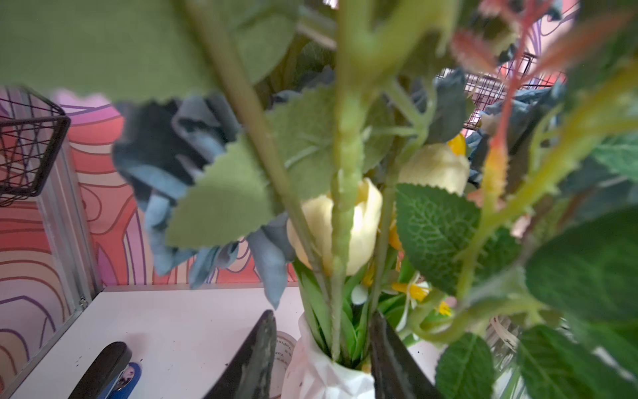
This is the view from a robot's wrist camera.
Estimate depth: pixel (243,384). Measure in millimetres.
61 mm.
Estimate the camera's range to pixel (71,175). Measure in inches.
14.3 in.
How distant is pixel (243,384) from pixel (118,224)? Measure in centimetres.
49.9 cm.
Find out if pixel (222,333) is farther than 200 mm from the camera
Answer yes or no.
Yes.
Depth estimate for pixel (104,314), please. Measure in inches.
15.0 in.
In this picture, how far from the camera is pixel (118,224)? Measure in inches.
16.3 in.
